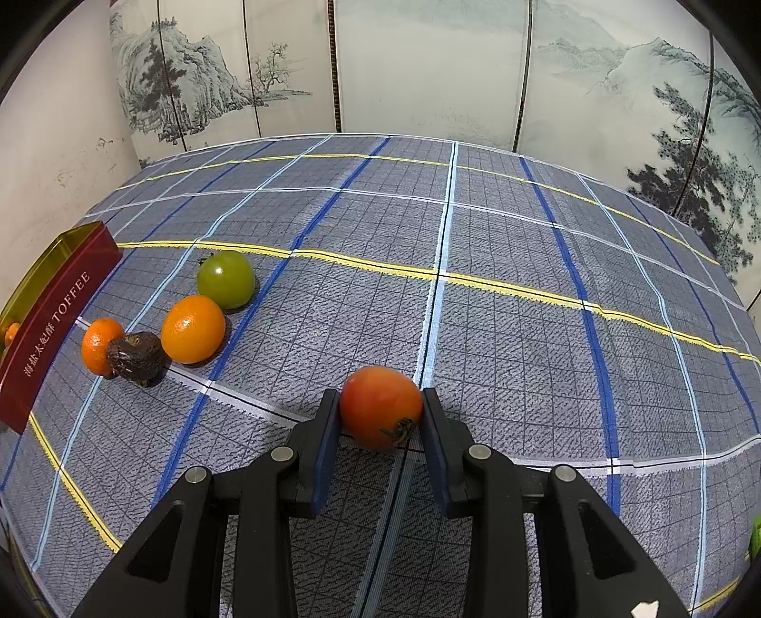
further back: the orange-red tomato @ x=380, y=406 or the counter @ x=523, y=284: The counter
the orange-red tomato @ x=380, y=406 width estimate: 3.1 cm
